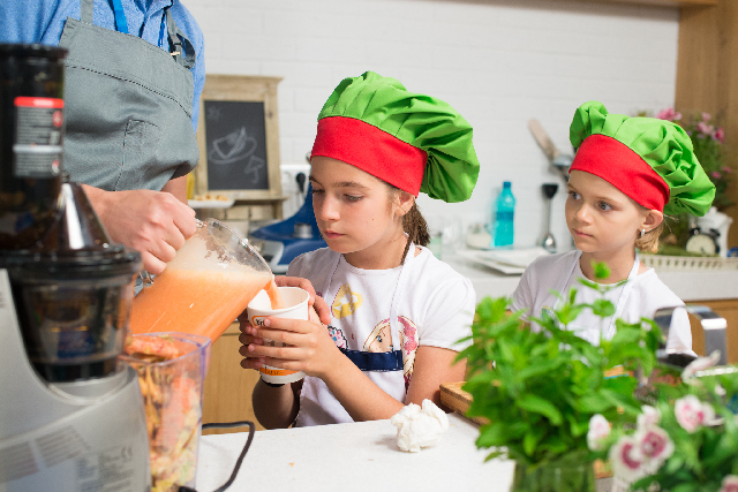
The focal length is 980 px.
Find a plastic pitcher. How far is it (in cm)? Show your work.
Location: (202, 285)
Endpoints: (134, 332), (254, 250)
Size in pixels = √((254 − 134)² + (332 − 250)²) = 145 px
True size ≈ 19.5 cm
Depth = focal length × true size / size in pixels = 980 × 19.5 / 145 = 131.8 cm
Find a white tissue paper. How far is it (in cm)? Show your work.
Location: (419, 425)
Endpoints: (397, 437), (445, 414)
Size in pixels = √((445 − 397)² + (437 − 414)²) = 53 px
True size ≈ 7.2 cm
Depth = focal length × true size / size in pixels = 980 × 7.2 / 53 = 133.1 cm
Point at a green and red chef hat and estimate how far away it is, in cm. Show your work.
Location: (399, 137)
Endpoints: (325, 103), (477, 174)
Size in pixels = √((477 − 325)² + (174 − 103)²) = 168 px
True size ≈ 29.8 cm
Depth = focal length × true size / size in pixels = 980 × 29.8 / 168 = 173.8 cm
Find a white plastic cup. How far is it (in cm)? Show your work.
Location: (287, 312)
Endpoints: (276, 384), (280, 287)
Size in pixels = √((280 − 276)² + (384 − 287)²) = 97 px
True size ≈ 14.3 cm
Depth = focal length × true size / size in pixels = 980 × 14.3 / 97 = 144.5 cm
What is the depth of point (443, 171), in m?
1.840
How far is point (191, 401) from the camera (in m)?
1.161
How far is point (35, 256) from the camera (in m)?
1.006
